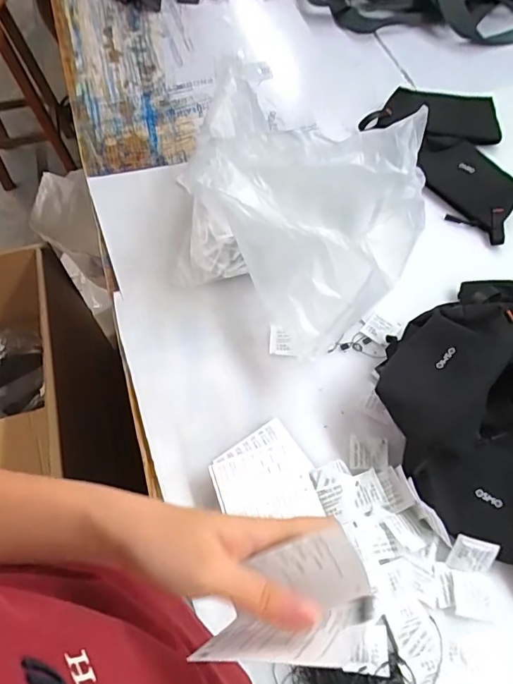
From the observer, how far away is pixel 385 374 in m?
0.529

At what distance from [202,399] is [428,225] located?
1.425 feet

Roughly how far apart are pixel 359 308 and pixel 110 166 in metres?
0.525

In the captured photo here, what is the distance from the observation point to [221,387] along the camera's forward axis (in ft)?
1.997

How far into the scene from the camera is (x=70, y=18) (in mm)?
1080

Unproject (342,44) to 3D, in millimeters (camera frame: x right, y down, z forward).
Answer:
(187, -649, 1050)

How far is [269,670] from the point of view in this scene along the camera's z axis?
449 millimetres

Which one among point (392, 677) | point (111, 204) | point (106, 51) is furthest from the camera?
point (106, 51)

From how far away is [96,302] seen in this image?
1.213 metres

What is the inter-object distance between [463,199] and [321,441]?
0.446 metres

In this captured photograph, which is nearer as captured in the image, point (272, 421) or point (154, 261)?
point (272, 421)

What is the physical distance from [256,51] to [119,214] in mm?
520

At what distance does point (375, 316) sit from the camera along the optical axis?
2.095ft

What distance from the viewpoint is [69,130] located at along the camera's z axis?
6.666 ft

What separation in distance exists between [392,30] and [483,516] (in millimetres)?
1017

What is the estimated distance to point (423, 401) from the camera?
501 mm

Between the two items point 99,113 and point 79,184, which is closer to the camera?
point 99,113

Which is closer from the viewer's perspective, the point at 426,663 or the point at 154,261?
the point at 426,663

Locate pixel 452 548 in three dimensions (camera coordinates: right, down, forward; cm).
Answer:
(19.7, 20.8, 48.5)

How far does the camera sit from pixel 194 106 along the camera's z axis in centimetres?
90.5

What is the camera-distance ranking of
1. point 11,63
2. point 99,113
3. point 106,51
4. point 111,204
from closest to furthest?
point 111,204 < point 99,113 < point 106,51 < point 11,63

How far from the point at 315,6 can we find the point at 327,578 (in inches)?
48.09

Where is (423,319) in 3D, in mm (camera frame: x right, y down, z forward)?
(196, -27, 566)
